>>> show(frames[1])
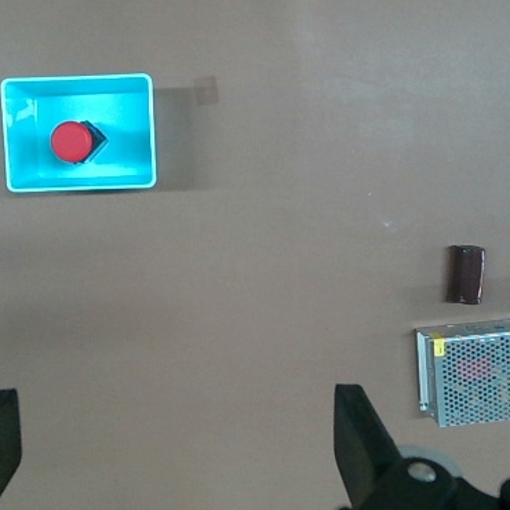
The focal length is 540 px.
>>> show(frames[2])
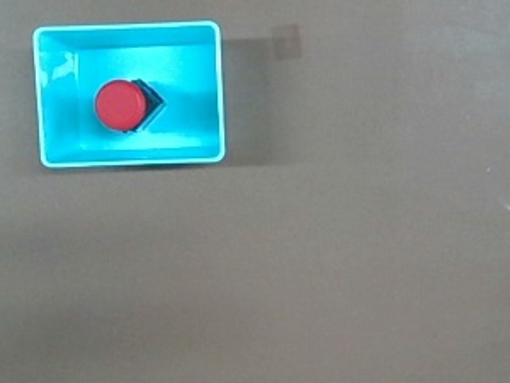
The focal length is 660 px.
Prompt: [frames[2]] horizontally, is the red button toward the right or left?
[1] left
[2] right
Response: [1]

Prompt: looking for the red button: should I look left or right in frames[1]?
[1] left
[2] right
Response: [1]

